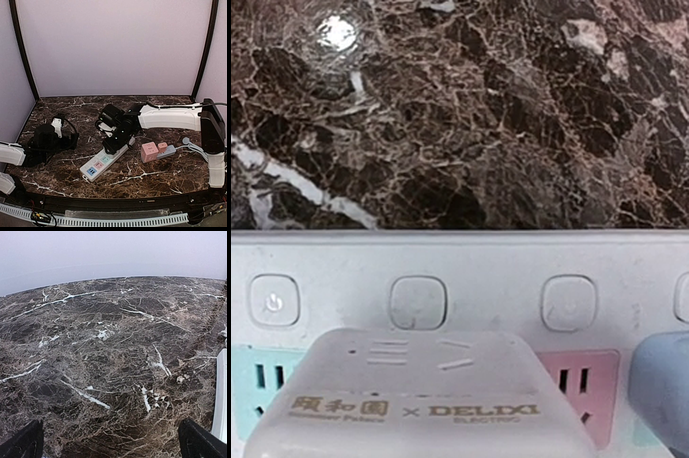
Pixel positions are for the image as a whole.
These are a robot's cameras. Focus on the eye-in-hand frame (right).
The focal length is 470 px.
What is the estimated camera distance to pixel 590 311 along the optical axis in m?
0.126

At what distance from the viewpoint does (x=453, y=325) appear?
0.408ft

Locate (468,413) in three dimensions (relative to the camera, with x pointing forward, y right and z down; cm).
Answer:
(6.9, 0.2, 2.9)

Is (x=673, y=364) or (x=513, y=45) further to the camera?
(x=513, y=45)

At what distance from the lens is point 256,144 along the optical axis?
151 mm

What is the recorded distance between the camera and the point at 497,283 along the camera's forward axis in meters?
0.124

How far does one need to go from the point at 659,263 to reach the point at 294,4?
0.149m

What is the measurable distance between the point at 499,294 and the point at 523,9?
0.099 metres

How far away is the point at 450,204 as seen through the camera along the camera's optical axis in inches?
6.08

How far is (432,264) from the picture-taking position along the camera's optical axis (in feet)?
0.404

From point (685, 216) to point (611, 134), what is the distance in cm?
4.1

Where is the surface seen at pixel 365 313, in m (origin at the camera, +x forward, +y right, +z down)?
(0.123, -0.026, 0.023)

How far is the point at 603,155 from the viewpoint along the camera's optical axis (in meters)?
0.155

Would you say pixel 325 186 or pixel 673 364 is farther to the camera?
pixel 325 186

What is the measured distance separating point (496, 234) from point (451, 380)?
53 millimetres

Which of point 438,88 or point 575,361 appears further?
point 438,88

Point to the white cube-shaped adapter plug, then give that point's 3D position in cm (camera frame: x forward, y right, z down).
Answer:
[420,448], at (6.1, -0.5, 3.1)

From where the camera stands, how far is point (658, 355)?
0.385 ft
